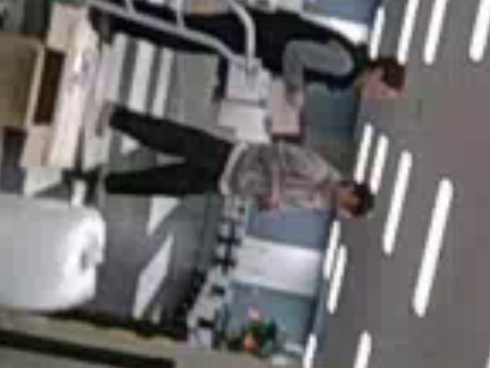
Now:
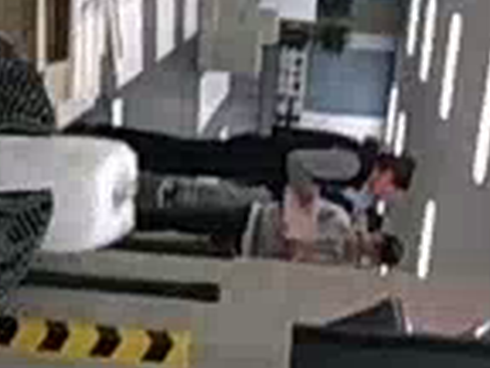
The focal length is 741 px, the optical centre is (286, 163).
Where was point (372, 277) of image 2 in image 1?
out of view
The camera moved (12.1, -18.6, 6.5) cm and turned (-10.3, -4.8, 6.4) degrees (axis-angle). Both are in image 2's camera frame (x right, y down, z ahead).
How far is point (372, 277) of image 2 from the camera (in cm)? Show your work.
Same point in image 1: out of view, so can't triangulate
Depth by eye ≈ 316.4 cm
